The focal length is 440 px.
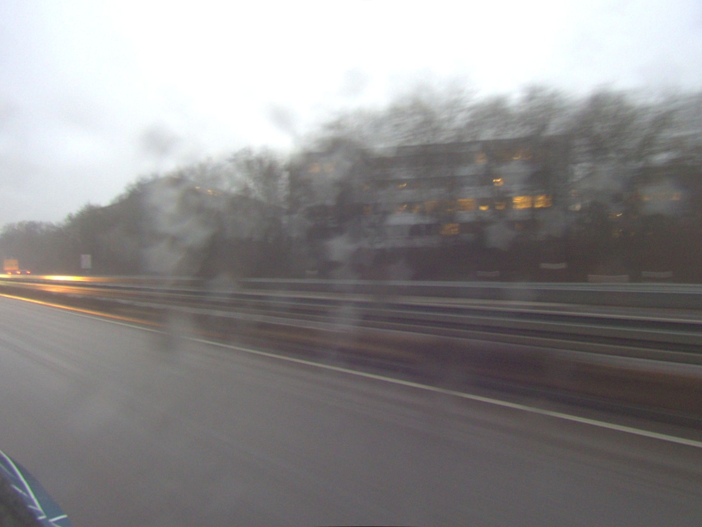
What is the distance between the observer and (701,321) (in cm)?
462

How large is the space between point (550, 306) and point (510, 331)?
60 cm

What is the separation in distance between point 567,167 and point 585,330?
943 inches

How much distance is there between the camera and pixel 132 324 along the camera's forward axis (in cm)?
1287

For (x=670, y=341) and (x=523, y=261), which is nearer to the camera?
(x=670, y=341)

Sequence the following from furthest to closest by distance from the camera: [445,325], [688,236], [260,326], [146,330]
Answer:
1. [688,236]
2. [146,330]
3. [260,326]
4. [445,325]

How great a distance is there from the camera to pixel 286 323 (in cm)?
1064

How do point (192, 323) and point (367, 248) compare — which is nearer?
point (192, 323)

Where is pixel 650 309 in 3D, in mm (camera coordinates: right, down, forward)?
(3387, 505, 4808)

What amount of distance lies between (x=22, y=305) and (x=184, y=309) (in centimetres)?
1260

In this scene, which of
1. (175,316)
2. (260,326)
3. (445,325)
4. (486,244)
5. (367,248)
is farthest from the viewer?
(367,248)

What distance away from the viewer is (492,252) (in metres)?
28.9

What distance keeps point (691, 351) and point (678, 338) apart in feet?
0.55

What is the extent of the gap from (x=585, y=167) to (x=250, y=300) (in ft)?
70.4

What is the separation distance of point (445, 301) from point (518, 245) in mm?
23707

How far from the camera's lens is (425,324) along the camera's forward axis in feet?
21.8

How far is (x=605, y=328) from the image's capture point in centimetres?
506

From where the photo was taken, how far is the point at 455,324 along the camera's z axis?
20.6 feet

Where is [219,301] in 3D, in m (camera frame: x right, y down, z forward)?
(-3.15, 0.88, 10.65)

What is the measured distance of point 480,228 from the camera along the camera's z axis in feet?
95.0

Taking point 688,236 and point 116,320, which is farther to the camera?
point 688,236

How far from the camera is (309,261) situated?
139 ft

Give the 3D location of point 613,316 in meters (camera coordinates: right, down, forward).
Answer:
(3.23, 0.63, 5.25)
